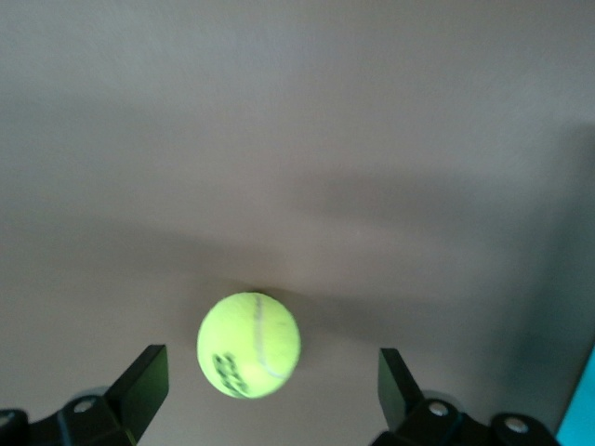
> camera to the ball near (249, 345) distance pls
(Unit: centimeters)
21.2 centimeters
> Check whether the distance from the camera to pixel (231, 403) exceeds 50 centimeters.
No
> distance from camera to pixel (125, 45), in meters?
0.225 meters
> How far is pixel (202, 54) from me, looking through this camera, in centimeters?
22.5 centimeters
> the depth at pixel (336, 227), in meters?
0.251 meters
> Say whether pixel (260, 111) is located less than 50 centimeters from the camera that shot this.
Yes
